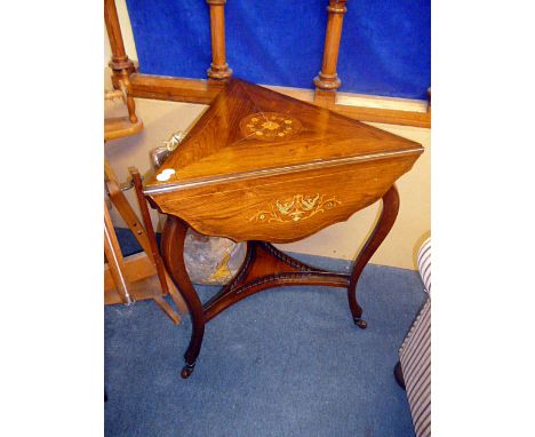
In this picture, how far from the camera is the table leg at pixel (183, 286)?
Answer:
Estimated at 1.68 metres.
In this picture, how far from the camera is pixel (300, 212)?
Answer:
Roughly 1.53 metres.
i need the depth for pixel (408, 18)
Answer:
Estimated at 1.79 metres.
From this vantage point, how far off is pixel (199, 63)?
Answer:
Roughly 2.00 metres.
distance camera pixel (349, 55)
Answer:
Roughly 1.91 metres from the viewpoint.
